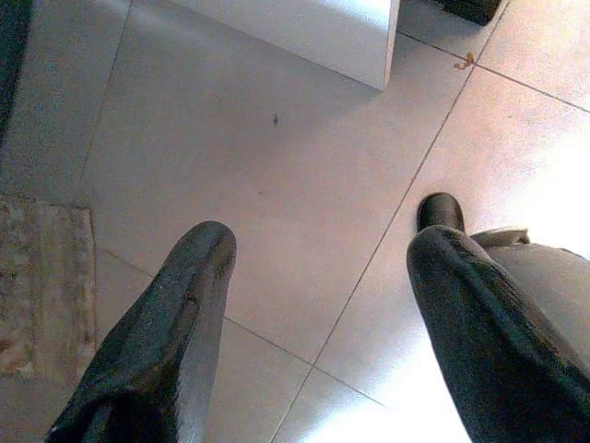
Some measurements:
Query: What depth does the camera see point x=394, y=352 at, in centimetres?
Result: approx. 64.0 cm
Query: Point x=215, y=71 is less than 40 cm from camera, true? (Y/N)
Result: N
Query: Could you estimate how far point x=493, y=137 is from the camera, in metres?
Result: approx. 0.570 m
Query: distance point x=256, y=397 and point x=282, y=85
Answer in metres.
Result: approx. 0.574 m
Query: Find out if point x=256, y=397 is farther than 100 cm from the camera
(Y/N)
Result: N
